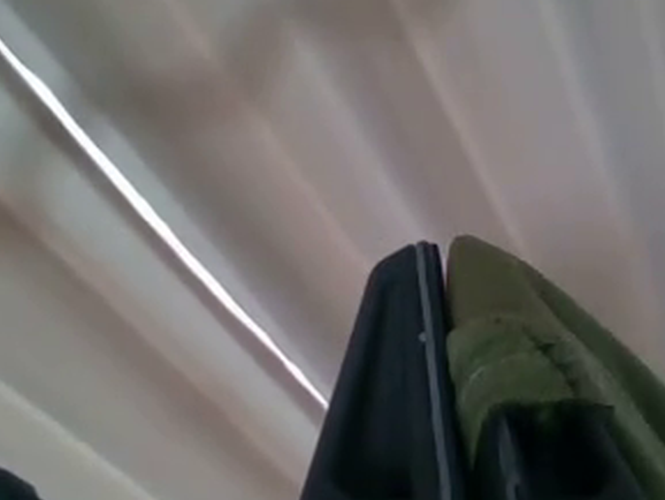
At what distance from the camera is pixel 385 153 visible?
672mm

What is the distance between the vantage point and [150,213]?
26.46 inches

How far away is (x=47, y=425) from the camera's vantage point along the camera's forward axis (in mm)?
794

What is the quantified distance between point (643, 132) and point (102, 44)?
1.620 ft

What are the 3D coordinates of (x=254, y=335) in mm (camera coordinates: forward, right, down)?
(784, -80, 86)

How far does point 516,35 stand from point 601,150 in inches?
5.73

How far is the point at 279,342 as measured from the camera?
2.612ft

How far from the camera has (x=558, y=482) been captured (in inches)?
3.42

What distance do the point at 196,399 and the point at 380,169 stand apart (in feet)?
1.257

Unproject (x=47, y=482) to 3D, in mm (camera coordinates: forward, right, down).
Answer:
(900, -334, 272)

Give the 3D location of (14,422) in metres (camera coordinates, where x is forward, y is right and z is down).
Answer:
(0.841, -0.344, 0.187)

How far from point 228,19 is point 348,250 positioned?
0.262 metres

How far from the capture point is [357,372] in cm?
10.3

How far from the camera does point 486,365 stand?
0.316 feet

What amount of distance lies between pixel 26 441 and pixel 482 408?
0.871 metres

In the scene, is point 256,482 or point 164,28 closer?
point 164,28

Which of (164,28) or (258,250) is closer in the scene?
(164,28)

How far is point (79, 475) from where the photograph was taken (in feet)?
2.993

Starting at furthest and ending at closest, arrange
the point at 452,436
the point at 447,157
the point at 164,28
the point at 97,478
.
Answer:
the point at 97,478 > the point at 447,157 > the point at 164,28 > the point at 452,436

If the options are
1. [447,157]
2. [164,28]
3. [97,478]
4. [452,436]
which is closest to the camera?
[452,436]

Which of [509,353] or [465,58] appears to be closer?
[509,353]

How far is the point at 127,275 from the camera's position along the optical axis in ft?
2.403

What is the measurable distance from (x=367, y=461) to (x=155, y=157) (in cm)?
58.5
